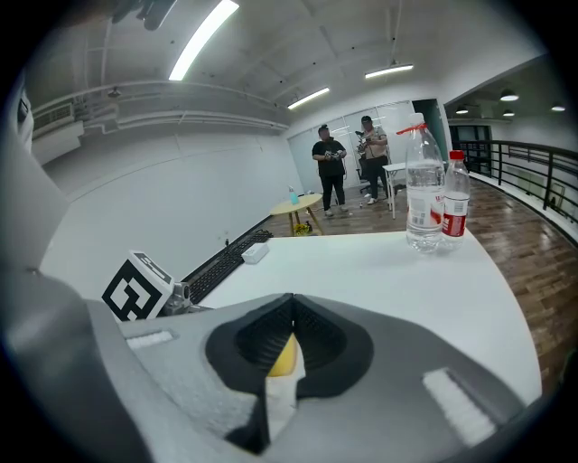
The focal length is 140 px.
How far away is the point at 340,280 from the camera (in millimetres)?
286

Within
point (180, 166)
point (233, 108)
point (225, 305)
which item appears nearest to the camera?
point (225, 305)

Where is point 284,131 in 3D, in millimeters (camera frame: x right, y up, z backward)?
(-384, 3617, -4491)

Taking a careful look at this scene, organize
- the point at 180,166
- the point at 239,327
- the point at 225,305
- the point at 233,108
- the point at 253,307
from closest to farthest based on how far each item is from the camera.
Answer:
the point at 239,327 → the point at 253,307 → the point at 225,305 → the point at 180,166 → the point at 233,108

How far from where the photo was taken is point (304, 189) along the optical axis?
5.18 metres

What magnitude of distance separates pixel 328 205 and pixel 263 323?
9.019ft

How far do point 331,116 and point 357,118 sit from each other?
812 millimetres

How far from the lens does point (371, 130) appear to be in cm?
197.0

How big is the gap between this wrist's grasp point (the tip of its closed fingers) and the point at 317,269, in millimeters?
256

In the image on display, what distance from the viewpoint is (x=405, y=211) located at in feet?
5.92

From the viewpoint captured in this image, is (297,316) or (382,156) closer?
(297,316)

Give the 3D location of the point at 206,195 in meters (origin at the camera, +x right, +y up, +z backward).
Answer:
(-1.771, 0.646, -2.430)

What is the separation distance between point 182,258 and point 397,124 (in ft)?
20.48

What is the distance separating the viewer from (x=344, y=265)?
1.063 ft

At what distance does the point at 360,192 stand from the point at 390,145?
188.2 cm

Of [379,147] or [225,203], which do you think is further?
[225,203]

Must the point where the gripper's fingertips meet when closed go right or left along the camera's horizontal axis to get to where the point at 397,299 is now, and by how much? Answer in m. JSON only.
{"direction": "right", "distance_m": 0.191}

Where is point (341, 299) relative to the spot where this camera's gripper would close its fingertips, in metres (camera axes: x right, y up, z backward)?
(0.100, -0.088, -0.134)

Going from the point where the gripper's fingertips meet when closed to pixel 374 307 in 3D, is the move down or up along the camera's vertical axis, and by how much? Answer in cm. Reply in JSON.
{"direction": "down", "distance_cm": 8.8}

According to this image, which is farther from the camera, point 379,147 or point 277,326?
point 379,147

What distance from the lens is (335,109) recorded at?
3.45 meters

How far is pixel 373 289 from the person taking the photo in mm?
232

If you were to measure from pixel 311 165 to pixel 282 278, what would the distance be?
497.3 centimetres

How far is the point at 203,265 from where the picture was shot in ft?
7.52

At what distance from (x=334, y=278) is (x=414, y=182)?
0.27m

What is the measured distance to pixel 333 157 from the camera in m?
2.12

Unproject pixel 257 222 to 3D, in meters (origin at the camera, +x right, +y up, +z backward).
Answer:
(-0.955, 0.153, -3.498)
